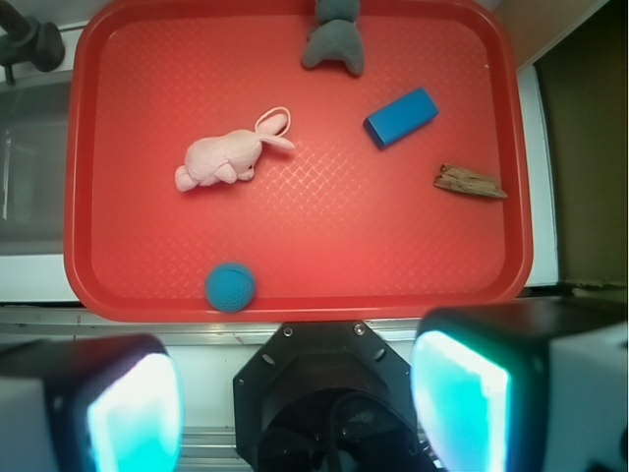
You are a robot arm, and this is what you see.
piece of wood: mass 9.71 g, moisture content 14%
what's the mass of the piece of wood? 9.71 g
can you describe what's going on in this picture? a few small objects are spread out in front of a gripper, including a pink bunny plush, a ball, a rectangular block, a piece of wood and a grey soft toy that's partly cut off at the top. the gripper's two fingers show at the bottom, with a bright glow on them.
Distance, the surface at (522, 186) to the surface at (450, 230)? 0.076 m
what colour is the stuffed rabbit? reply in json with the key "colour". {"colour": "pink"}
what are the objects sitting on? they're on a red plastic tray with rounded corners.
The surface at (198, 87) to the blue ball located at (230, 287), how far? 0.183 m
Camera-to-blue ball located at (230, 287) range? 0.255 m
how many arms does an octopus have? eight
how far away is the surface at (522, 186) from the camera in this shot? 0.281 m
